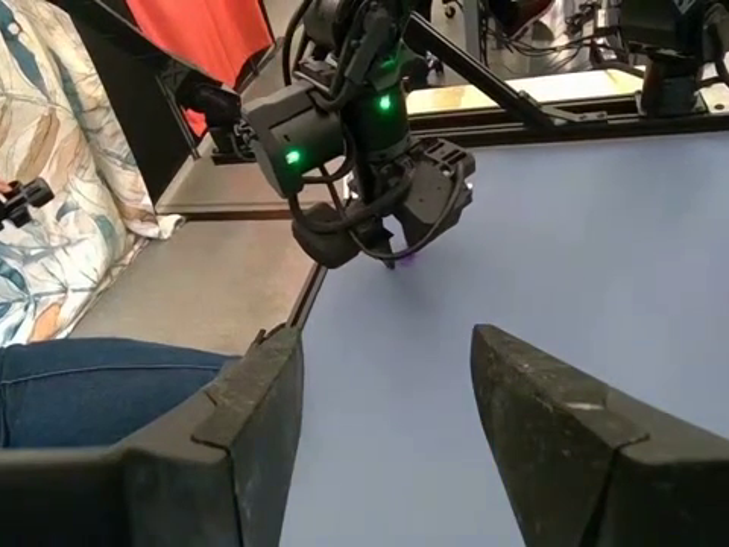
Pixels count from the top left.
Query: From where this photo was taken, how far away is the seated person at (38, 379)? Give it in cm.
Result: 64.2
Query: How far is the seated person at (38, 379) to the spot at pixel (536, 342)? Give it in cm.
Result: 63.0
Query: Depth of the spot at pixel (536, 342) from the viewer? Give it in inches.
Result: 16.9
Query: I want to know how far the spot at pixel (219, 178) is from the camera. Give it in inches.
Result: 101.3
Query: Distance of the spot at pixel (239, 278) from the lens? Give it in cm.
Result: 188.2
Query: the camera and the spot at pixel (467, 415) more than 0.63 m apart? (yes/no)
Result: no
